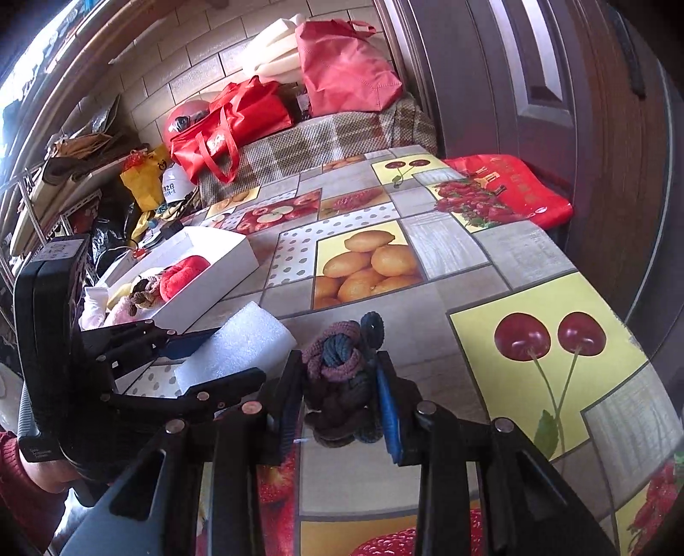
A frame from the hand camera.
### How far does the camera sit from pixel (237, 442)?
6.2 cm

### camera distance: pixel (163, 176) less than pixel (370, 470)?
No

### Please identify which of pixel (545, 277) and pixel (349, 77) is nearest the camera.
Pixel (545, 277)

